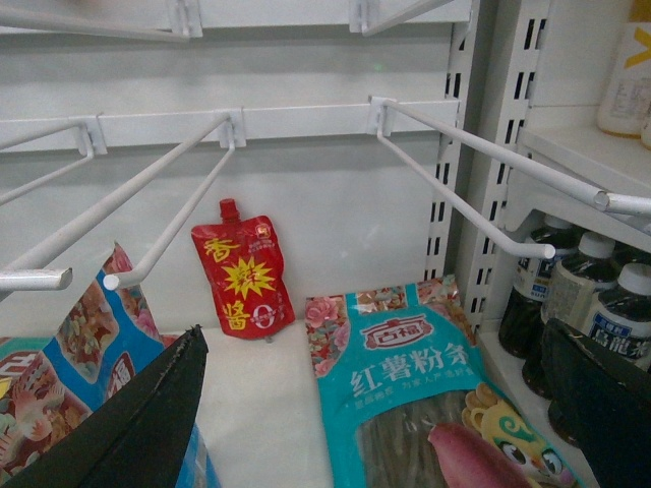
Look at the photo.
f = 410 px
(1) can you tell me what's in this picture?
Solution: a white store shelf holds a red spouted pouch, a teal noodle packet, a blue patterned packet and some dark bottles with white caps, with black gripper fingers at the bottom edges.
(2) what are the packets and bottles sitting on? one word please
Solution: shelf
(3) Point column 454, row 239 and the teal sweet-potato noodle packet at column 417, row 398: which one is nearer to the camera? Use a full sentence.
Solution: Looking at point column 454, row 239 and the teal sweet-potato noodle packet at column 417, row 398, what sits nearer the lens is the teal sweet-potato noodle packet at column 417, row 398.
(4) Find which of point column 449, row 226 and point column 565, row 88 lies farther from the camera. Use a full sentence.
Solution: Comparing how far point column 449, row 226 and point column 565, row 88 are from the camera, the farther is point column 449, row 226.
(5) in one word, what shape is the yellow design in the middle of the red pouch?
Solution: starburst
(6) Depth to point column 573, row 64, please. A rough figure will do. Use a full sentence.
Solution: The camera sees point column 573, row 64 at a depth of 42 centimetres.
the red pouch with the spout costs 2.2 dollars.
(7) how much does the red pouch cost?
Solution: the red pouch costs 2.2 dollars.
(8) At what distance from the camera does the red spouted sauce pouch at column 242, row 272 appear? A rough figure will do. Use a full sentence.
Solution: The red spouted sauce pouch at column 242, row 272 has a depth from the camera of 48 centimetres.
